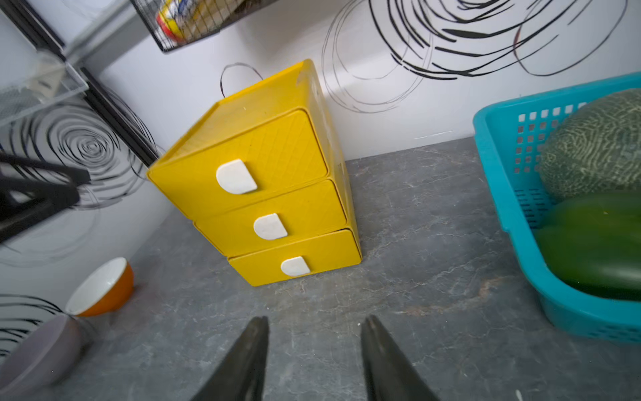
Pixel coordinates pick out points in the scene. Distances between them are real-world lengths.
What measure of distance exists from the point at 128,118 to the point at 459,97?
0.87m

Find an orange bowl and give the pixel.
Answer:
(104,288)

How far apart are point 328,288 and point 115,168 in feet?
2.35

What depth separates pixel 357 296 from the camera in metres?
0.29

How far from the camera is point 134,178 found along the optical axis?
0.69m

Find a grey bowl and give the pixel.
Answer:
(38, 350)

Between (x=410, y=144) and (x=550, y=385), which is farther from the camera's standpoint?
(x=410, y=144)

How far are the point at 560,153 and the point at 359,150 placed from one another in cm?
34.6

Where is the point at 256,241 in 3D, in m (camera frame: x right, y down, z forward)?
(-0.075, 0.051, 0.293)

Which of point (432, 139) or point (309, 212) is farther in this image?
point (432, 139)

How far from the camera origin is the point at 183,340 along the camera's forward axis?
34.8 centimetres

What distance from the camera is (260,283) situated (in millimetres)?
355

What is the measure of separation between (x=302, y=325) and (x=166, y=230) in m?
0.53

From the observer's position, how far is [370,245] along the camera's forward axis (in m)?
0.34

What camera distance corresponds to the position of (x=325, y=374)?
246mm

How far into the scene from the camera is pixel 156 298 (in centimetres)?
44.3

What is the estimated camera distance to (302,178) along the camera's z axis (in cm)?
22.8

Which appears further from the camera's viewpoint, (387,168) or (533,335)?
(387,168)

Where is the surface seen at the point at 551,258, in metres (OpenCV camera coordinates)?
(0.198, 0.046, 0.186)
